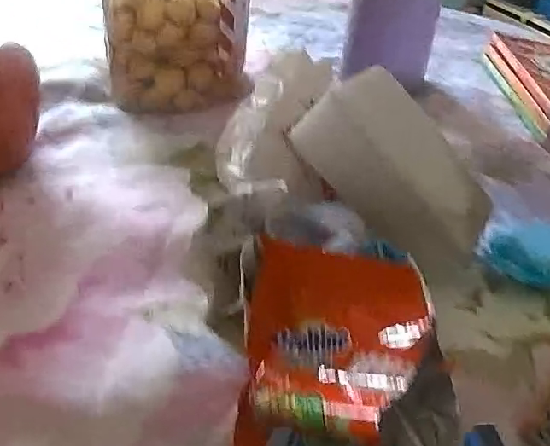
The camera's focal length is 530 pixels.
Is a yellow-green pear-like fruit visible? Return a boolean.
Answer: False
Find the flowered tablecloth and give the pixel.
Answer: (51,320)
